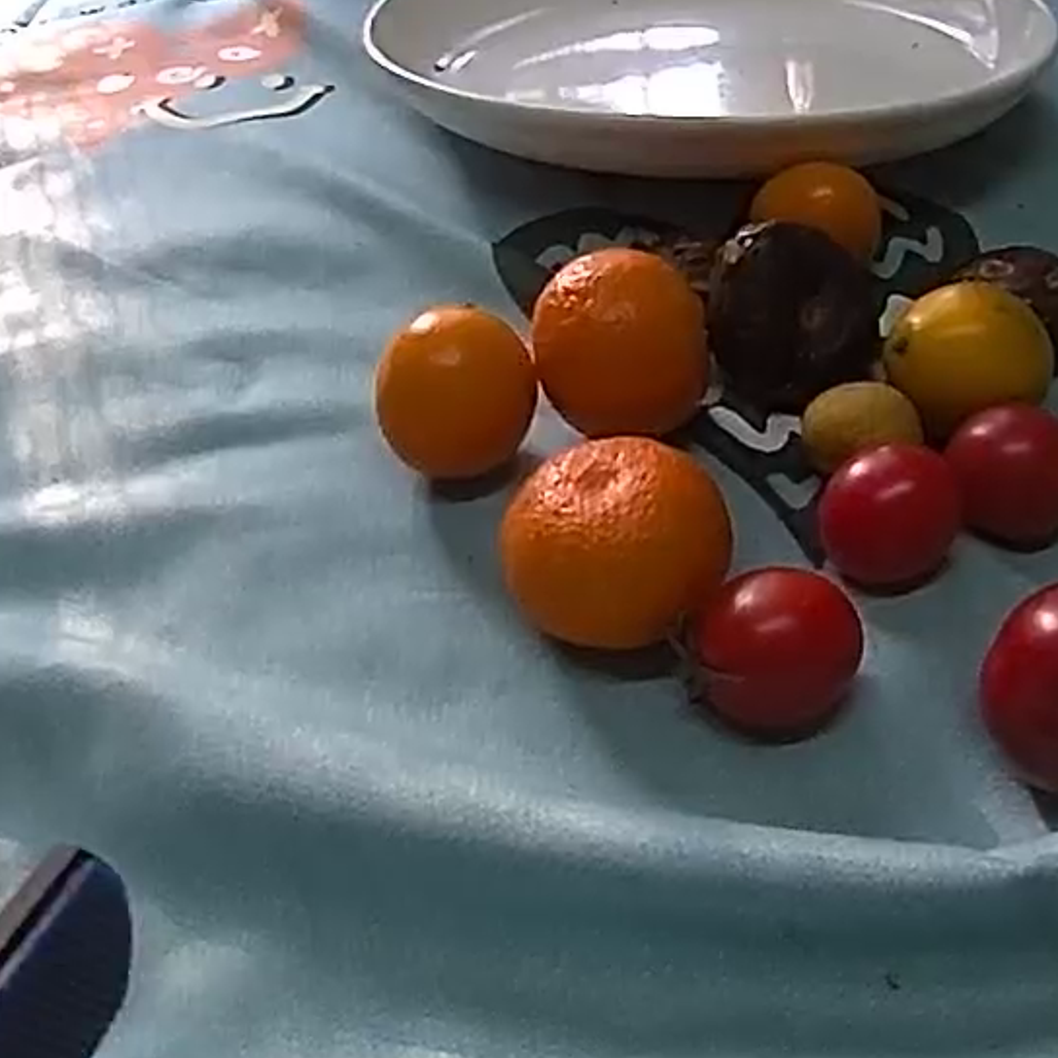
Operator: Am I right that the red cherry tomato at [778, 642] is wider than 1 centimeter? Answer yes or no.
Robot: Yes
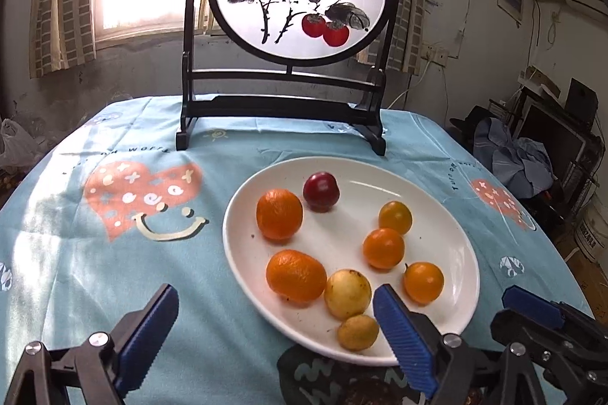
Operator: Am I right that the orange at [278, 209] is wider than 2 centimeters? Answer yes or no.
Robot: Yes
